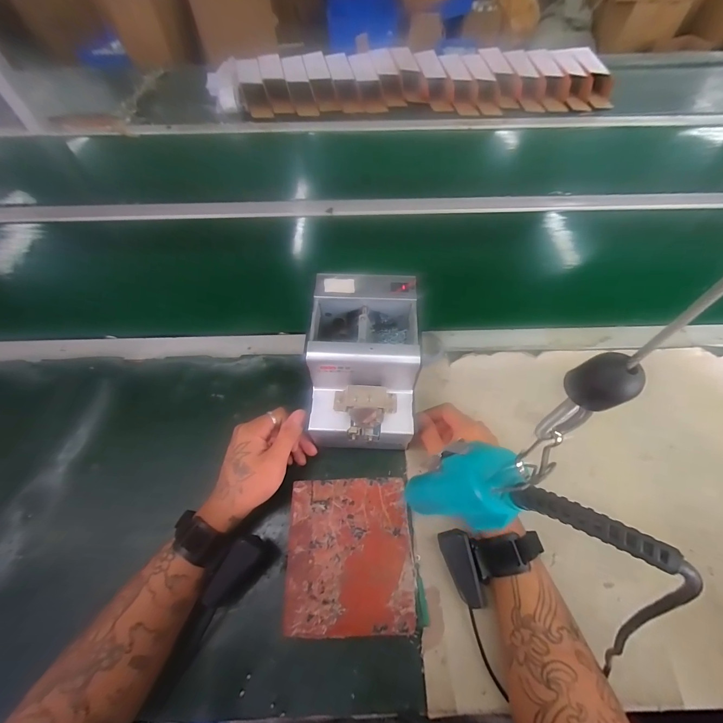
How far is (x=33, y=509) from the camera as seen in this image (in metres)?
0.400

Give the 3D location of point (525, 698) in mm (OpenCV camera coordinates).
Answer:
(143, 295, 288)

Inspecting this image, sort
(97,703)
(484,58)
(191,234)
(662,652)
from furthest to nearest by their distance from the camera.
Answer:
1. (484,58)
2. (191,234)
3. (662,652)
4. (97,703)

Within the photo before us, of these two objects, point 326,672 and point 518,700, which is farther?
point 326,672

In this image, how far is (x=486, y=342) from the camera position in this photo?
1.698 feet

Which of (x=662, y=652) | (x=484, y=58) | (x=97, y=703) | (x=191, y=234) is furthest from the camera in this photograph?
(x=484, y=58)

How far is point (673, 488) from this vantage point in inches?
16.32

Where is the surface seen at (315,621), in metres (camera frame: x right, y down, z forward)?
(-0.045, 0.254, 0.322)

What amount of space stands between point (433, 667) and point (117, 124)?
1.214 m

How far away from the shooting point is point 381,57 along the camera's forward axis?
0.926 metres

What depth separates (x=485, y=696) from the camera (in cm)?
32.4

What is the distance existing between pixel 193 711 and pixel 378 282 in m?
0.473

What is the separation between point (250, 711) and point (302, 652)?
63mm

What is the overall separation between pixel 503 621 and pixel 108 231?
921 millimetres

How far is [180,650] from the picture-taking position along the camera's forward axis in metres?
0.332

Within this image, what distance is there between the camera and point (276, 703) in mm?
320

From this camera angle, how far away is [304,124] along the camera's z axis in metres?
0.844

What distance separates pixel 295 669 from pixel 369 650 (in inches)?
3.04

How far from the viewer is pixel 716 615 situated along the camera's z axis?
1.129 feet

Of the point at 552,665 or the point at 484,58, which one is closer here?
the point at 552,665

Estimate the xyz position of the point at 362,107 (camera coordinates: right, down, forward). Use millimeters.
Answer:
(4, -699, 909)

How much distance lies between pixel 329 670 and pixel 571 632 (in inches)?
9.28
